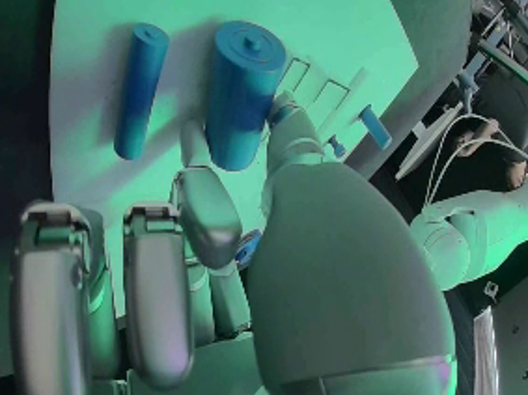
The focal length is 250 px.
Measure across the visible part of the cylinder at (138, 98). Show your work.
Real size ≈ 4.9 cm
Opposite edges: (128, 159), (152, 27)
Size in the image = √((152 − 128)² + (159 − 27)²) = 134 px
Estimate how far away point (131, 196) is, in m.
0.150
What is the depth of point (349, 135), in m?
0.306
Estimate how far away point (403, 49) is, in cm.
23.7
